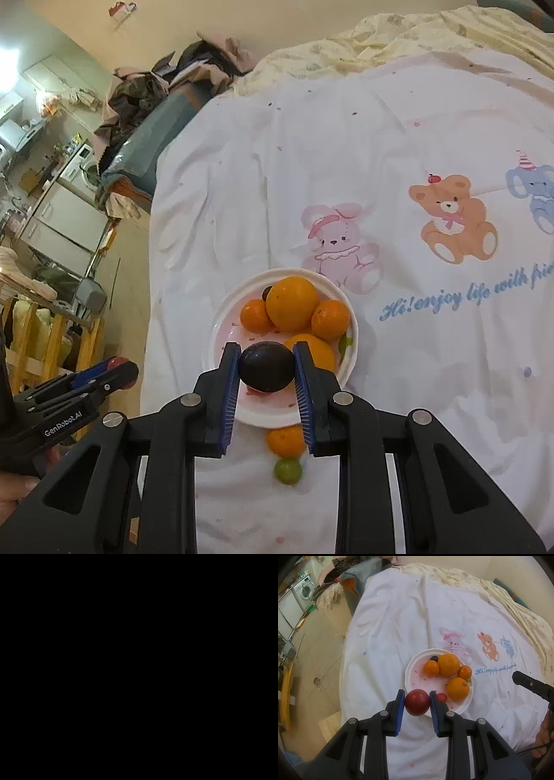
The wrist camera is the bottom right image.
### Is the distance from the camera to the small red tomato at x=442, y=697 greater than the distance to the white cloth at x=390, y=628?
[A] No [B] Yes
A

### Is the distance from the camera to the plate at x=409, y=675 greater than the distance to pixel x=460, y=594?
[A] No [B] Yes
A

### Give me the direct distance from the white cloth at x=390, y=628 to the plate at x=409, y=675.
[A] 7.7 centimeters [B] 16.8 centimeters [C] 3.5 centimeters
B

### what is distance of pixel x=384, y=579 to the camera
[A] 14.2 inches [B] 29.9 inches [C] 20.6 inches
A

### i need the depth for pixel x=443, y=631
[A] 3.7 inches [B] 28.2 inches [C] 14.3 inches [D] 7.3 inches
C

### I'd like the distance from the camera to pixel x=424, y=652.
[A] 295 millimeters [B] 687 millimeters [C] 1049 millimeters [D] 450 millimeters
A

